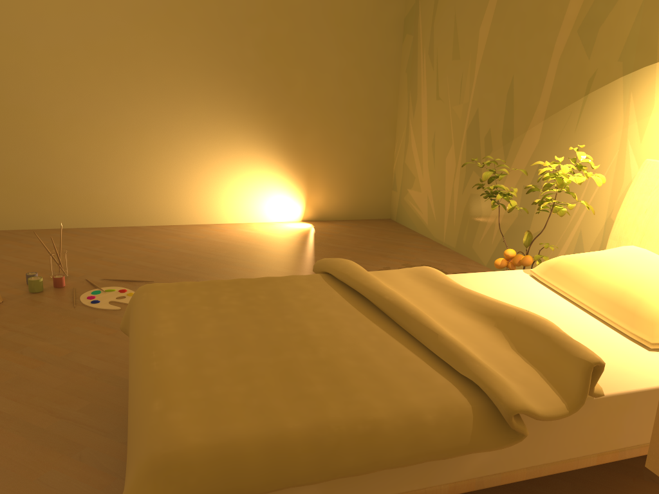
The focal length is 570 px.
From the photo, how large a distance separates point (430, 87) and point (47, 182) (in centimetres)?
313

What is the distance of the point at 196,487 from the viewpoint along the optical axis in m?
1.10

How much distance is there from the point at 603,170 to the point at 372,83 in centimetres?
258

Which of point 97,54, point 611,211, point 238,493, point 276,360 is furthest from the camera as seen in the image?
point 97,54

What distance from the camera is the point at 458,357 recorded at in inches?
58.5

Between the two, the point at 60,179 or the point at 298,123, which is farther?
the point at 298,123

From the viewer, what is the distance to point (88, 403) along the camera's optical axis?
2.06 metres

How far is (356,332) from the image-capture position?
5.66 ft

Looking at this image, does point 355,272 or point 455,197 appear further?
point 455,197

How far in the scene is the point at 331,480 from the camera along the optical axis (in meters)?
1.19

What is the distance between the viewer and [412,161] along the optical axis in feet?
16.4

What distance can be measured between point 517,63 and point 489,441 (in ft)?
9.58

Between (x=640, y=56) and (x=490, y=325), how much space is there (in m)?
1.78

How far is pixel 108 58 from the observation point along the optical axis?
172 inches

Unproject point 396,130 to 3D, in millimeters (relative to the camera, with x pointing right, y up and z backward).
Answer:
(620, 1078, -5265)

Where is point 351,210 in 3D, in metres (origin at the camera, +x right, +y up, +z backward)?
(0.20, 0.35, -5.33)

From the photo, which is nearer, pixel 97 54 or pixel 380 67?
pixel 97 54

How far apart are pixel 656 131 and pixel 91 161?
3878 mm

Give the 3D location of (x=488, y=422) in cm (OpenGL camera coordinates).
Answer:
(37, -41, -133)

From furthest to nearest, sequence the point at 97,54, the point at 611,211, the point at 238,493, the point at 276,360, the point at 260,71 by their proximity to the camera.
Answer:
the point at 260,71
the point at 97,54
the point at 611,211
the point at 276,360
the point at 238,493

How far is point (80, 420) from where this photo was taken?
1957 mm

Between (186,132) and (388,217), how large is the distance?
2.02 meters

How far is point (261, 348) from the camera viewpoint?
159cm
